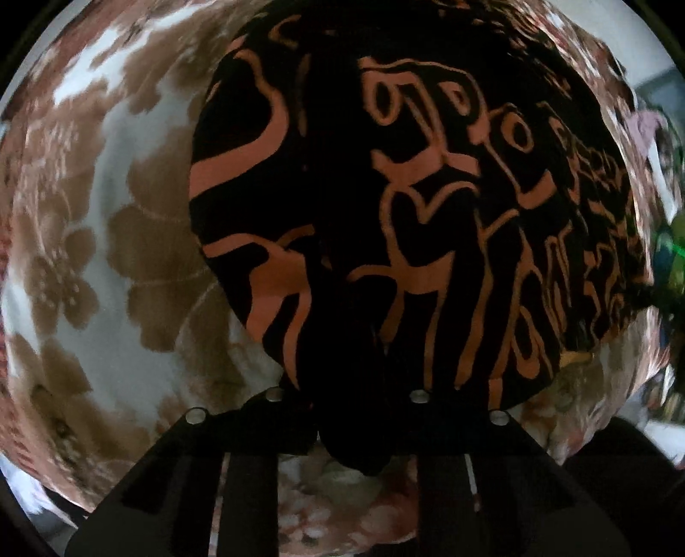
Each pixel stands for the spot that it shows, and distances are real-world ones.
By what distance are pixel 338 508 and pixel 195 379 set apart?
0.110 meters

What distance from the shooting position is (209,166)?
0.090m

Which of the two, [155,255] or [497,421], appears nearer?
[497,421]

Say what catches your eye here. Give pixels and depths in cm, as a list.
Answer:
- floral bedspread (129, 266): 11.1 cm

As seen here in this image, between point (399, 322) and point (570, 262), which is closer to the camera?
point (399, 322)

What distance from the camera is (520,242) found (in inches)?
6.05

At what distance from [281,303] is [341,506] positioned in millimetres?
127

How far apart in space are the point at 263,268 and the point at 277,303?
14 millimetres

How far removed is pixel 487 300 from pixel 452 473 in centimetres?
10.9

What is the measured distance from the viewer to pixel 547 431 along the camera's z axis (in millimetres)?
145

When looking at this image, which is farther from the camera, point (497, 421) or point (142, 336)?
point (142, 336)

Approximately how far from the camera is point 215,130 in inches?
3.55

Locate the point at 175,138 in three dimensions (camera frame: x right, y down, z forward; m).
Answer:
(-0.111, -0.093, 0.124)

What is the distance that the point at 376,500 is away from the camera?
11.4cm

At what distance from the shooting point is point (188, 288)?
117 mm

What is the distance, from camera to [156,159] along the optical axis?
12.1 centimetres

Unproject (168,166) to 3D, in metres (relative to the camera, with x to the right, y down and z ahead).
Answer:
(-0.109, -0.071, 0.122)

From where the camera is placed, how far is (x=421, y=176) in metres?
0.134
